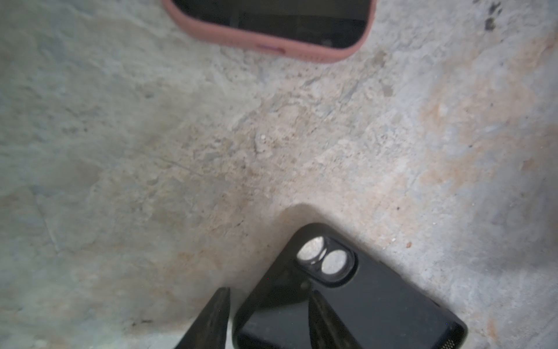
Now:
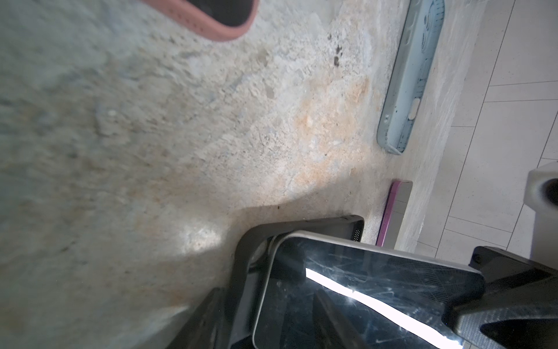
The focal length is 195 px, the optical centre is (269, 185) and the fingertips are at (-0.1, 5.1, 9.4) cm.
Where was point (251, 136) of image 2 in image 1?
[366, 137]
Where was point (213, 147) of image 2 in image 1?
[330, 152]
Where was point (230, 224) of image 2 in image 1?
[345, 221]
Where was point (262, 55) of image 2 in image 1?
[378, 57]
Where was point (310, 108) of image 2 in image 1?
[444, 94]
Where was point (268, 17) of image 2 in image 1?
[386, 17]
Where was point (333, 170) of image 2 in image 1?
[485, 164]
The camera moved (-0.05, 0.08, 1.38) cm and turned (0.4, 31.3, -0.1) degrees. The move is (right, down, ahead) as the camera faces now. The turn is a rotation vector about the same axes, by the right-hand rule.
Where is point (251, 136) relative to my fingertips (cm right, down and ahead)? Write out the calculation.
In image 1: (366, 137)
Lens distortion: small
With the camera's turn undone = (366, 137) rotated by (-0.4, -31.3, 0.1) degrees = (252, 143)
Disparity in y = 143 - 136 = 7 px, too small to triangulate
Estimated depth ≈ 8.9 cm
Right of the camera = (x - centre x) × depth / focal length = (251 - 269) × 8.9 / 195 = -0.8 cm
Down from the camera = (y - centre y) × depth / focal length = (136 - 185) × 8.9 / 195 = -2.2 cm
Offset = (right, down, depth) - fingertips = (-0.8, -2.2, 8.9) - (-0.1, 5.1, 9.4) = (-0.7, -7.3, -0.5) cm
Between the fingers? no
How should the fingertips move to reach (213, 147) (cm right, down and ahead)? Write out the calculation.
In image 1: (330, 152)
Lens distortion: small
With the camera's turn undone = (330, 152) rotated by (-0.4, -31.3, 0.1) degrees = (221, 154)
Disparity in x = 221 - 213 = 8 px, too small to triangulate
Estimated depth ≈ 7.8 cm
Right of the camera = (x - centre x) × depth / focal length = (213 - 269) × 7.8 / 195 = -2.2 cm
Down from the camera = (y - centre y) × depth / focal length = (147 - 185) × 7.8 / 195 = -1.5 cm
Offset = (right, down, depth) - fingertips = (-2.2, -1.5, 7.8) - (-0.1, 5.1, 9.4) = (-2.1, -6.6, -1.6) cm
Between the fingers? no
